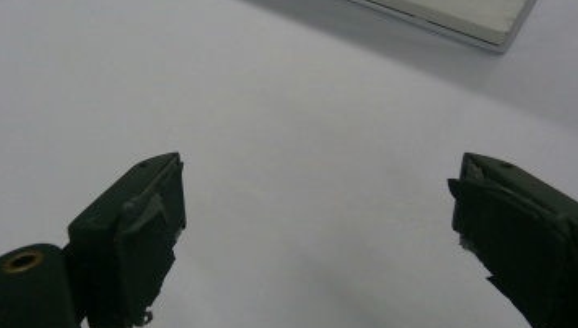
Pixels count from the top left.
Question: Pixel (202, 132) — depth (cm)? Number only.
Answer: 20.8

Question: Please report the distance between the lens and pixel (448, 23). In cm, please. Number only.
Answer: 23.8

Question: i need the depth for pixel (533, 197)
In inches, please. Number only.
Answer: 2.9

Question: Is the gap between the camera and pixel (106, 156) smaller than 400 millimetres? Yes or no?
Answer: yes

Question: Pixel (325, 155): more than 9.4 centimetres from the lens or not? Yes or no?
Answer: yes

